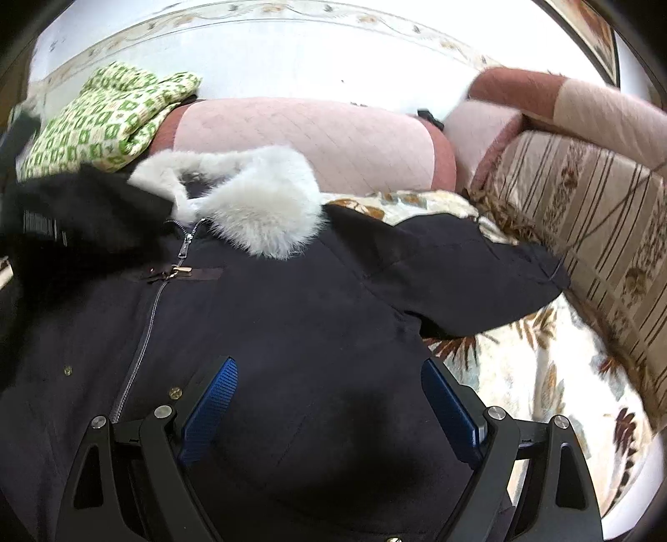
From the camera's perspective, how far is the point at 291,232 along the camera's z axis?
292mm

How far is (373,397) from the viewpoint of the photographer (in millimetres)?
152

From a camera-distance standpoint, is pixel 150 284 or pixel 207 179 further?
pixel 207 179

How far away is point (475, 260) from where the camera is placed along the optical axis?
0.845 feet

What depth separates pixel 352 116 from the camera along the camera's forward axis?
513 millimetres

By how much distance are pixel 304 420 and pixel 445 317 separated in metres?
0.160

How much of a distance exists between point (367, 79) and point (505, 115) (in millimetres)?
444

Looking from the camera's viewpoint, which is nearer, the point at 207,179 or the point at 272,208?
the point at 272,208

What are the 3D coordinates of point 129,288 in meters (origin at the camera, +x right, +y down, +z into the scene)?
(-0.214, 0.001, 0.212)

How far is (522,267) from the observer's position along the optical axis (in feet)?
1.001

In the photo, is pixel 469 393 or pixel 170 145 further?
pixel 170 145

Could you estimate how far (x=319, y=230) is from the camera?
317 millimetres

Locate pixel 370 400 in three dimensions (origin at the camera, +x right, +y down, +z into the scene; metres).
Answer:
(0.026, 0.072, 0.150)

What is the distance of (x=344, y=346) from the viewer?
19.1 centimetres

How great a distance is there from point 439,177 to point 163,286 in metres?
0.641

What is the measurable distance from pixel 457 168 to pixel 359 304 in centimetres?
62.7

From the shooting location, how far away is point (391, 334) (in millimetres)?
201

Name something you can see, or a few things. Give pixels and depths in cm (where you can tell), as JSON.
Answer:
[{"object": "green-and-white checked cloth", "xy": [104, 121]}, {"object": "white fur collar", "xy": [258, 208], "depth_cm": 28.3}, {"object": "dark navy coat", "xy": [271, 324], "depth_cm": 20.4}, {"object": "pink sofa cushion", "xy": [312, 137], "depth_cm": 48.6}, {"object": "floral blanket", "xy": [542, 375]}, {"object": "striped floral sofa cover", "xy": [583, 233]}]
